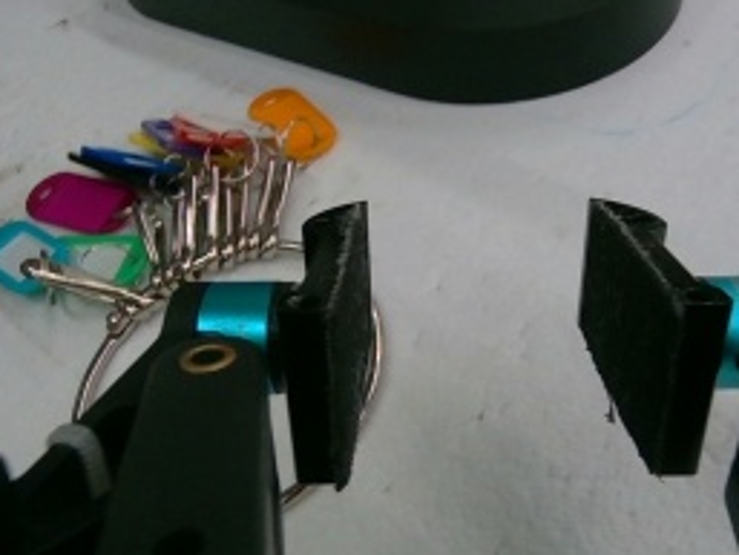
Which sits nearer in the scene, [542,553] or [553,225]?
[542,553]

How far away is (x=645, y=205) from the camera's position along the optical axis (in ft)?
0.592

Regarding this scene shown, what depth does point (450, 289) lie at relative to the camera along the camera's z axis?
0.580ft

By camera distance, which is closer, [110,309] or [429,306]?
[429,306]

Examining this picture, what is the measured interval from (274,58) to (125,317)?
0.134 m

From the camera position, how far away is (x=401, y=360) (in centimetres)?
16.6

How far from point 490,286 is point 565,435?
4.8cm

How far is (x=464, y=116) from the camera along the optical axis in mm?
222

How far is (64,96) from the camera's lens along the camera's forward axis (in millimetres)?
286

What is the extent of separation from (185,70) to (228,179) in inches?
3.92

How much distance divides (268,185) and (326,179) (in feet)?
0.065

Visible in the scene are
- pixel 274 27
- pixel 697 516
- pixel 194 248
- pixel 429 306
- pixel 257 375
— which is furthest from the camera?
pixel 274 27

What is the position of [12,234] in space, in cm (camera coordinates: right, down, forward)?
(-12.3, -1.5, 22.9)

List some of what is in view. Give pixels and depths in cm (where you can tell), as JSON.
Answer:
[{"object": "tags", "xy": [168, 176], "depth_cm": 21.0}, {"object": "ring", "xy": [104, 358]}]

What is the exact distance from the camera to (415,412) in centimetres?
15.6

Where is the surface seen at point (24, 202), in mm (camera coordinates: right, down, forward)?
(-127, -28, 243)

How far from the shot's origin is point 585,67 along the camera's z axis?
8.37 inches

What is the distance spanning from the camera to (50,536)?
0.065m
